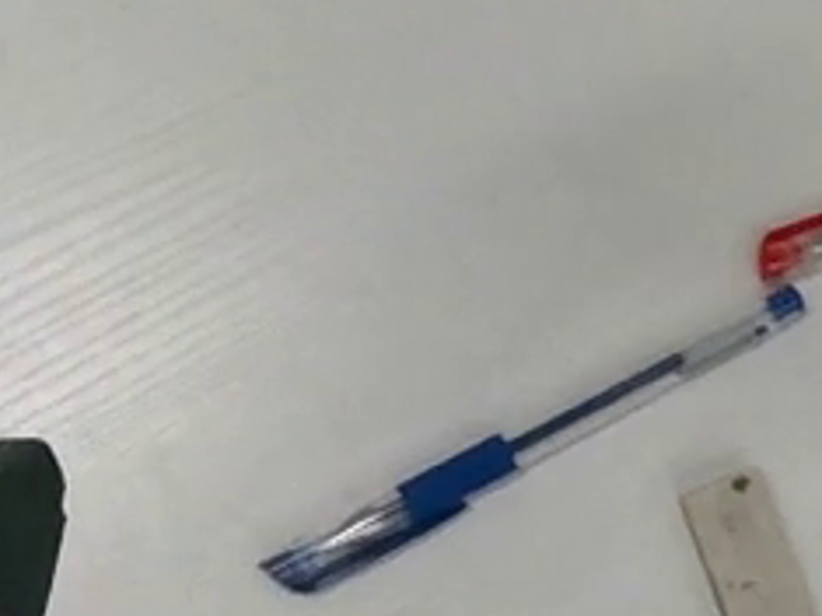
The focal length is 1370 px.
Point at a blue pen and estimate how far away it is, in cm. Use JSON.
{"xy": [431, 498], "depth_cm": 32.8}
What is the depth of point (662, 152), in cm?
35.6
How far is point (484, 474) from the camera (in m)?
0.330
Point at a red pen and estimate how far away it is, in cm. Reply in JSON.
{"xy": [820, 243], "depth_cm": 35.1}
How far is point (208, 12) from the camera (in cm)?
35.3
